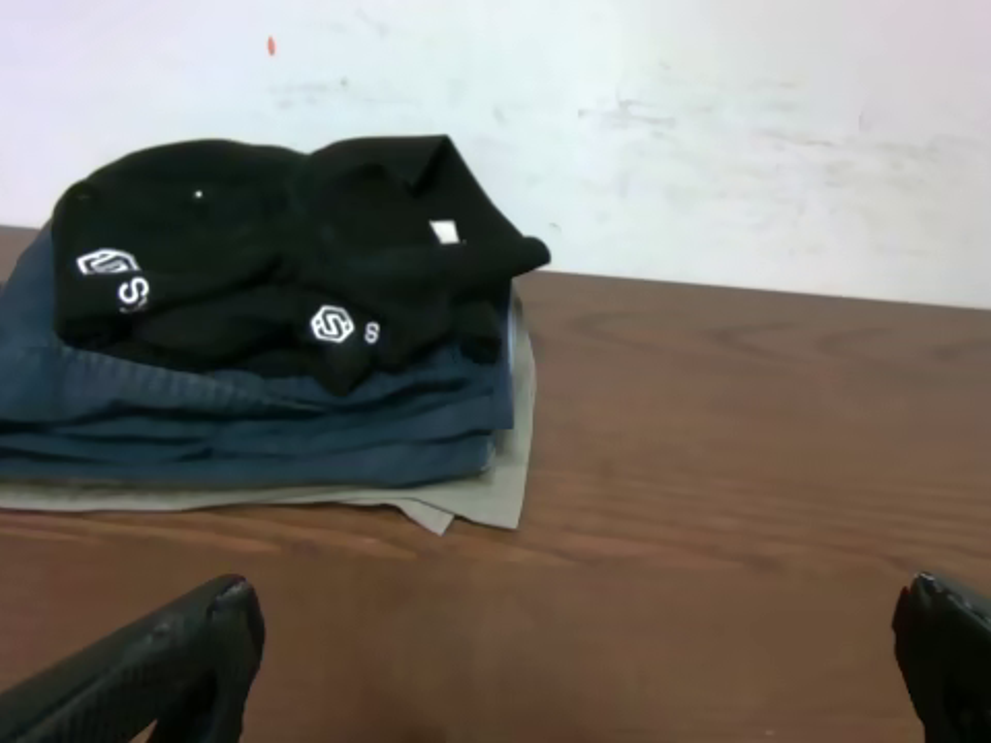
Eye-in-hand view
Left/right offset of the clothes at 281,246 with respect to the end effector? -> 14.2 centimeters left
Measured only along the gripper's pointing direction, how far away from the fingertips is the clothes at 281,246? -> about 23.8 centimeters
